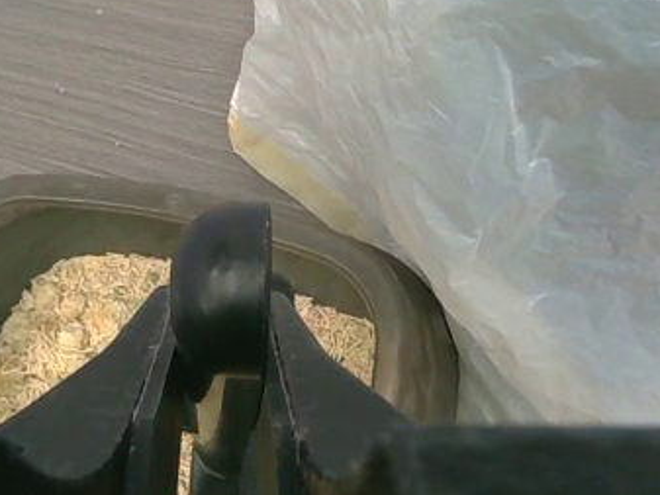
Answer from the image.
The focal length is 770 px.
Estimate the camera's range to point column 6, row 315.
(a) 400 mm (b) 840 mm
(a)
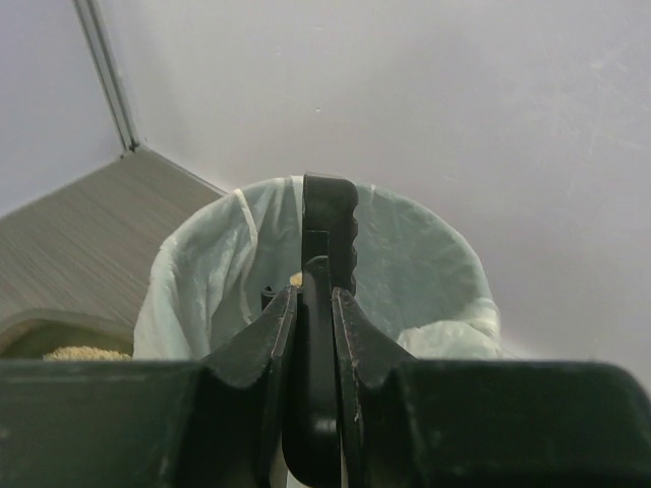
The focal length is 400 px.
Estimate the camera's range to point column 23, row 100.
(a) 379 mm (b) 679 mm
(b)
